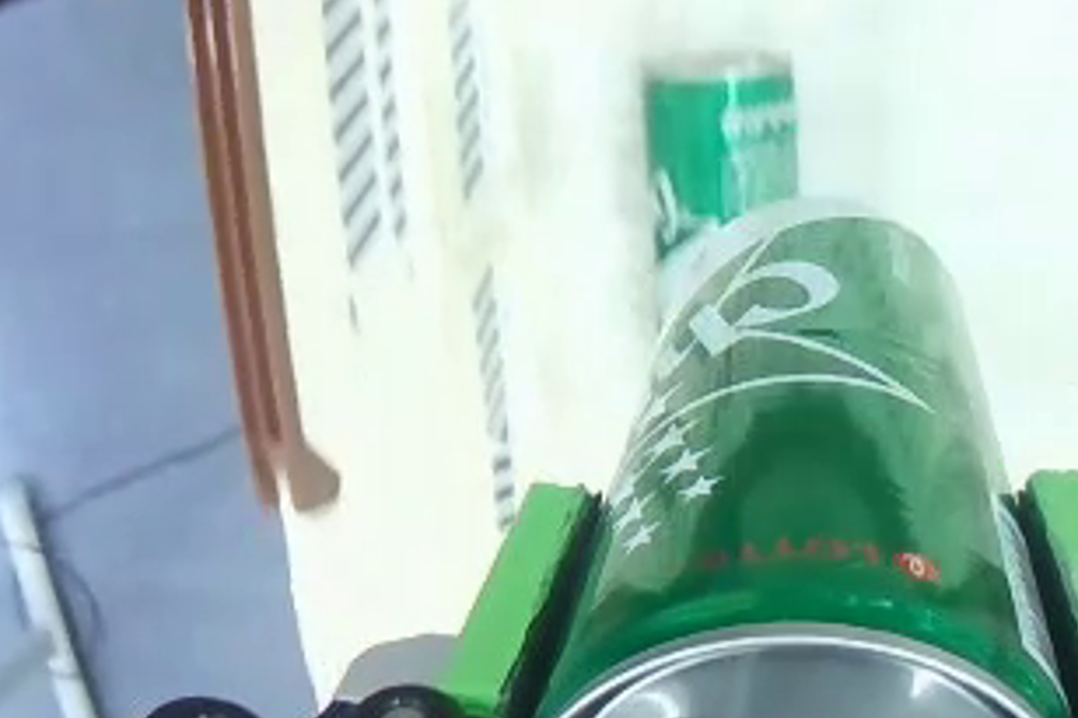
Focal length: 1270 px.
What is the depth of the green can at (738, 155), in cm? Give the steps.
True size ≈ 4.8 cm
Edges: (649, 155), (796, 155)
Size in the image = 796 - 649 = 147 px
Depth = focal length × true size / size in the image = 1270 × 4.8 / 147 = 41.5 cm
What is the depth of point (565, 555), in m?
0.131
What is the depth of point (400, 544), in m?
0.346
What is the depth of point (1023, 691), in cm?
9.6
